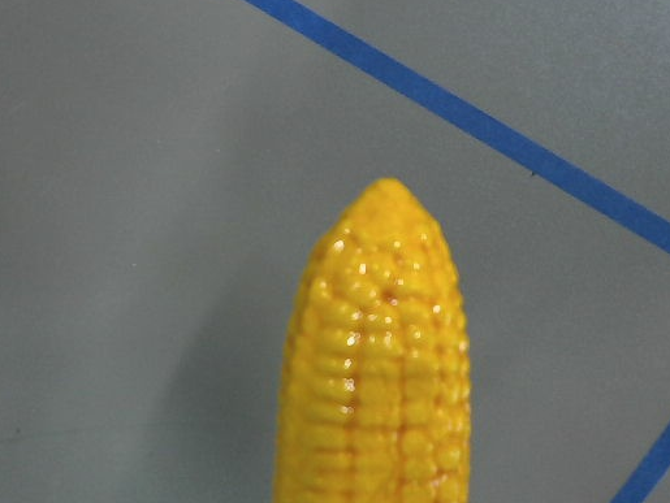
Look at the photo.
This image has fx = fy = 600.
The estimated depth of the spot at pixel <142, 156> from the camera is 0.25 m.
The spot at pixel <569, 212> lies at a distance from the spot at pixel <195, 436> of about 0.18 m.
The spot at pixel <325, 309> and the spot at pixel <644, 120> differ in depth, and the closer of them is the spot at pixel <325, 309>.
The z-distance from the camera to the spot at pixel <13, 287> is 0.27 m.
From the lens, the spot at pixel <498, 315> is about 0.25 m away.
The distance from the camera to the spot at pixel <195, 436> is 0.27 m.
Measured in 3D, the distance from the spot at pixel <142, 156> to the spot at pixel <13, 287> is 0.09 m.
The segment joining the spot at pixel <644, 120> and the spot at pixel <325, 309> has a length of 0.17 m.
